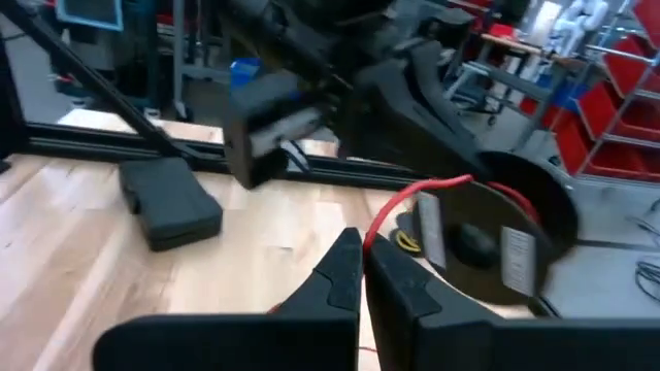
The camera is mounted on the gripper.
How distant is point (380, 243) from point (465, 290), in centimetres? Approximately 9.5 cm
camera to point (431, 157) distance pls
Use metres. Approximately 0.171 m
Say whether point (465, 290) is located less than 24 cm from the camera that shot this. Yes
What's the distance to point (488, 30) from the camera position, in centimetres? Approximately 350.9 cm
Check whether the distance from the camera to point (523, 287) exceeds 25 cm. No
